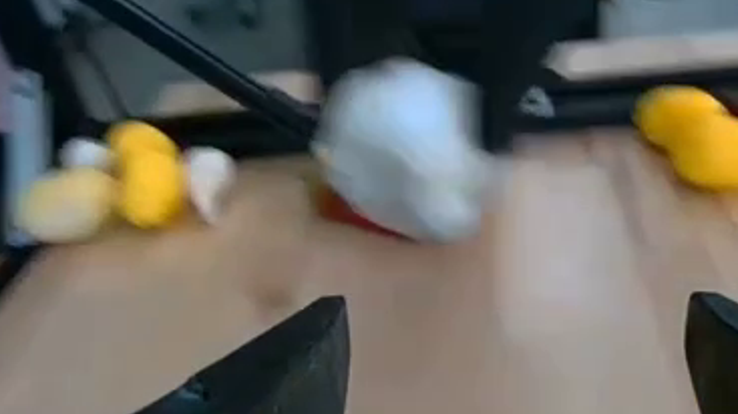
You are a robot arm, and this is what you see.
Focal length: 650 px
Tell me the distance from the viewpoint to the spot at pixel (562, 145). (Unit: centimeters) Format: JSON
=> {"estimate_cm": 56.6}
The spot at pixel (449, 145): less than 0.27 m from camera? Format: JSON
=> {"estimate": true}
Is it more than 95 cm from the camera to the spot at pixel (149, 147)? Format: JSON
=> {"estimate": false}
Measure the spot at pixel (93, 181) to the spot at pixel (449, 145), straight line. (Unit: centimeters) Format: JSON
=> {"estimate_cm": 47.9}
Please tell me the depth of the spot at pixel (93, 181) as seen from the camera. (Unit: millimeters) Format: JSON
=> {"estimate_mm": 566}
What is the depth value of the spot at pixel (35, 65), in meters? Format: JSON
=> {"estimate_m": 0.605}
